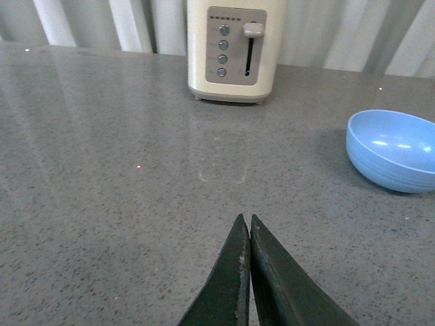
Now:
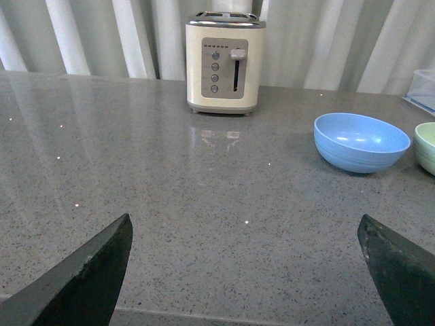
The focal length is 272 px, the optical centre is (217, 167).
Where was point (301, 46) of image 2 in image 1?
[325, 17]
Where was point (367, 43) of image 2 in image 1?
[405, 14]
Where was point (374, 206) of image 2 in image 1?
[425, 241]
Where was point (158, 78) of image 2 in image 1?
[155, 52]
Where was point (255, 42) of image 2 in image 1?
[275, 13]
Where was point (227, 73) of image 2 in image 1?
[238, 53]
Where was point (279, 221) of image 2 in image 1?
[306, 265]
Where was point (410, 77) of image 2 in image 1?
out of view
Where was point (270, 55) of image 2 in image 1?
[287, 27]
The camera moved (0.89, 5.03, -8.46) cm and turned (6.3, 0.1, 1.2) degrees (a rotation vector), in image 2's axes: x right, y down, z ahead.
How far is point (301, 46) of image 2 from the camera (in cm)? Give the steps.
In image 1: (325, 17)
Lens distortion: small
With the camera's turn undone = (325, 17) rotated by (-6.3, -0.1, -1.2) degrees = (316, 52)
Parallax in x = 316 - 301 = 15 px
Pixels from centre = 316 - 217 = 99 px
Depth = (focal length * move right - pixels from centre * move ahead) / parallax = (272 * 0.89 - 99 * (-8.46)) / 15 = (242.08 - (-837.54)) / 15 = 1079.62 / 15 = 72.0 cm
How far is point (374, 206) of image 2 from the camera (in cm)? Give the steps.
In image 1: (425, 241)
Lens distortion: small
With the camera's turn undone = (425, 241) rotated by (-6.3, -0.1, -1.2) degrees = (434, 270)
Parallax in y = 270 - 206 = 64 px
Pixels from centre = 270 - 167 = 103 px
Depth = (focal length * move down - pixels from centre * move ahead) / parallax = (272 * 5.03 - 103 * (-8.46)) / 64 = (1368.16 - (-871.38)) / 64 = 2239.54 / 64 = 35.0 cm
